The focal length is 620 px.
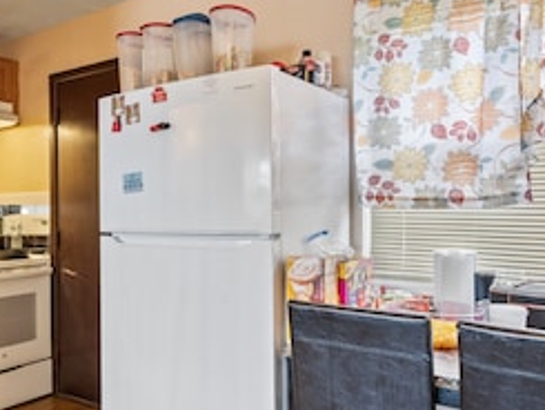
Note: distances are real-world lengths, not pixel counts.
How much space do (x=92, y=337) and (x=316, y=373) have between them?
2022 millimetres

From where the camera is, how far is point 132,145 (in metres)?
2.32

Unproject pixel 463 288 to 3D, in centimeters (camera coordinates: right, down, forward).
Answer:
(61, 29, 234)

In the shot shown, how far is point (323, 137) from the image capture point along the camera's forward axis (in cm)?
249

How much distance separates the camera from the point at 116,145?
2.37 m

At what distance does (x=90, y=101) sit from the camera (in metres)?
3.57

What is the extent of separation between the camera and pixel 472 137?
251cm

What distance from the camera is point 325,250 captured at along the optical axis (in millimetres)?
2252

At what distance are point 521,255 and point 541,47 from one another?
0.74 meters

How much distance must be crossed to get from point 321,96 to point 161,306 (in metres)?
0.99

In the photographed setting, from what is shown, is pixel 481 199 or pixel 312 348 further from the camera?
pixel 481 199

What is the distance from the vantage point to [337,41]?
2.85 m

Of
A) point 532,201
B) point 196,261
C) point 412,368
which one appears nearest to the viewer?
point 412,368

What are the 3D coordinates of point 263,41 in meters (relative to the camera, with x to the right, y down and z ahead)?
(-0.07, -0.77, 3.03)

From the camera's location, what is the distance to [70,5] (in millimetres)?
3441

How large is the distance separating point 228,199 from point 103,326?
2.63 feet

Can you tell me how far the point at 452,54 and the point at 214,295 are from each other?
1254 mm

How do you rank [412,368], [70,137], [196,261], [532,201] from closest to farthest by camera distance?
[412,368], [196,261], [532,201], [70,137]

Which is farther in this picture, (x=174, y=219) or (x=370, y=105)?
(x=370, y=105)

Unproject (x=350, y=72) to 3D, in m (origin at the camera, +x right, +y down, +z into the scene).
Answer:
(0.29, -0.55, 2.81)

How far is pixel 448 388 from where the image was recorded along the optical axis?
183 cm

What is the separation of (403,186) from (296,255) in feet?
2.07

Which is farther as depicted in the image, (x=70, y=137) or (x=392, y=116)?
(x=70, y=137)
